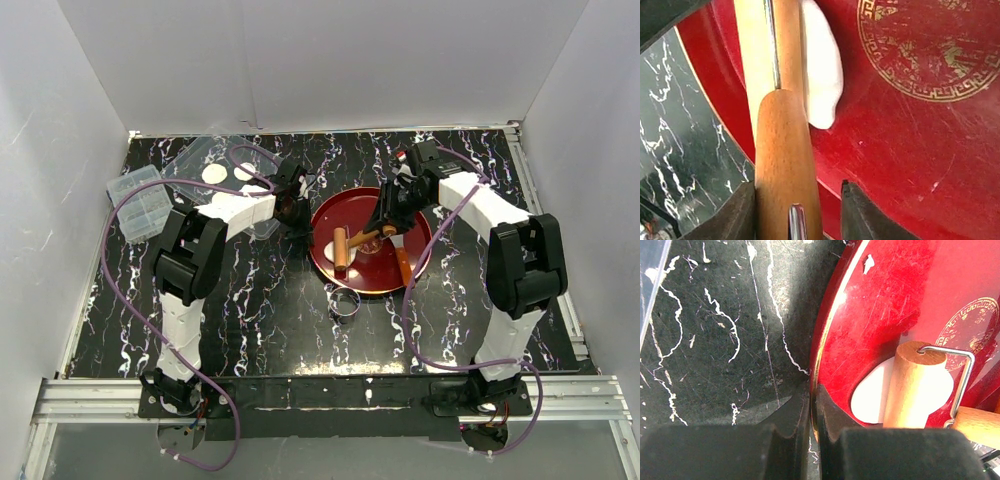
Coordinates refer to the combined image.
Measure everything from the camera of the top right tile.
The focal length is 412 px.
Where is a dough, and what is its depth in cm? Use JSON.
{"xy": [823, 66], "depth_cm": 20.8}
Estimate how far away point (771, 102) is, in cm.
17.3
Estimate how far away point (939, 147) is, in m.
0.210
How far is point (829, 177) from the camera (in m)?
0.274
